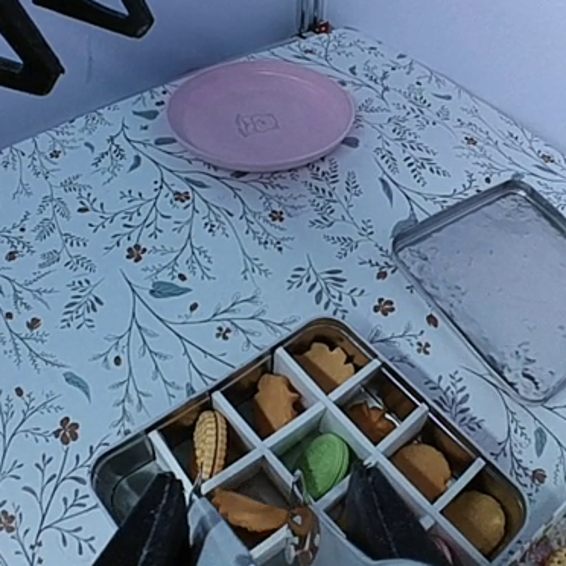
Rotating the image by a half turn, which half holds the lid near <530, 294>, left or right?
left
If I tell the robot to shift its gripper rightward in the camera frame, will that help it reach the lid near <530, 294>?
yes
